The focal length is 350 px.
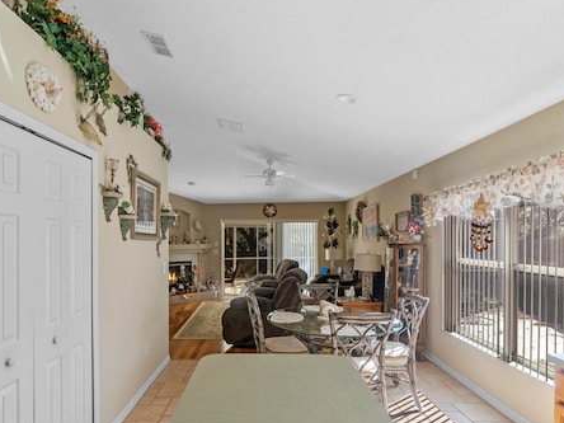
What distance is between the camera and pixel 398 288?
4.60 metres

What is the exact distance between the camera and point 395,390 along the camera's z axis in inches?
133

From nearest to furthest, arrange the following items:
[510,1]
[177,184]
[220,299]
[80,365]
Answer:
[510,1] < [80,365] < [177,184] < [220,299]

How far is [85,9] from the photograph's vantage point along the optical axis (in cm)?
207

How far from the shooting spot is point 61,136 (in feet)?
6.24

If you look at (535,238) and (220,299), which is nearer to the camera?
(535,238)

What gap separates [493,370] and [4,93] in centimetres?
392

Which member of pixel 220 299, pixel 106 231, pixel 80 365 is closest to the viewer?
pixel 80 365

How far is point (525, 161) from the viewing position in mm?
2864

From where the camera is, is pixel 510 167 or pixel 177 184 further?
pixel 177 184

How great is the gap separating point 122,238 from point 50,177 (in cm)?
104

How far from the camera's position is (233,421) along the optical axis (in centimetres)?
86

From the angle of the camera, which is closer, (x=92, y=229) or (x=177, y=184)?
(x=92, y=229)

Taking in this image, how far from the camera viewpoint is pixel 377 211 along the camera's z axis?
6.23 meters

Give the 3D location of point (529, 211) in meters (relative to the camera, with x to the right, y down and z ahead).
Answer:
(1.90, 0.01, 2.90)

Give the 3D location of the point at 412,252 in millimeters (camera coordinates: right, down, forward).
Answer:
(1601, 520, 4527)

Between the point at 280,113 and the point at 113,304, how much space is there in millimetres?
2195

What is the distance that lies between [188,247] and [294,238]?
9.15 ft

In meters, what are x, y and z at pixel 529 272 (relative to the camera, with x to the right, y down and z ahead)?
(1.92, 0.49, 2.90)

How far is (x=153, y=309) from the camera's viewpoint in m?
3.57

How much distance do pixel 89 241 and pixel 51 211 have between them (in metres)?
0.44

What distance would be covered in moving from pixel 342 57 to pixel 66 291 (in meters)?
2.13

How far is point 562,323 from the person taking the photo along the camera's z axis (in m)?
2.57
